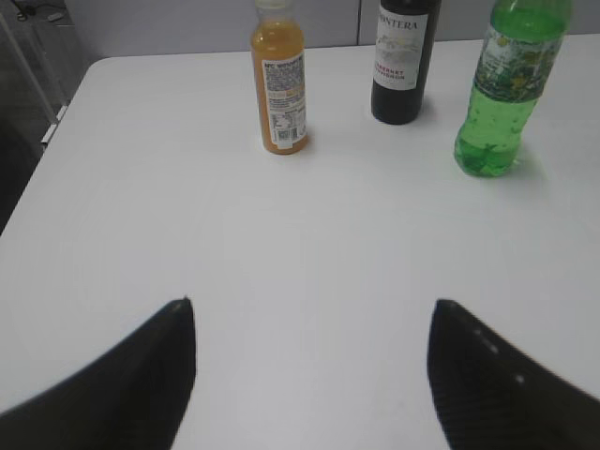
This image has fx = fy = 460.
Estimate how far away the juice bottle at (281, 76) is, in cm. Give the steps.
True size ≈ 5.1 cm
Edge pixels: (255, 78), (305, 76)
Apparent size = √((305 − 255)² + (78 − 76)²) = 50 px
Depth = focal length × true size ÷ apparent size = 460 × 5.1 ÷ 50 = 46.9 cm
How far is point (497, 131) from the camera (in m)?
0.449
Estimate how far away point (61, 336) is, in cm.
37.9
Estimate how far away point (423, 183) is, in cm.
50.2
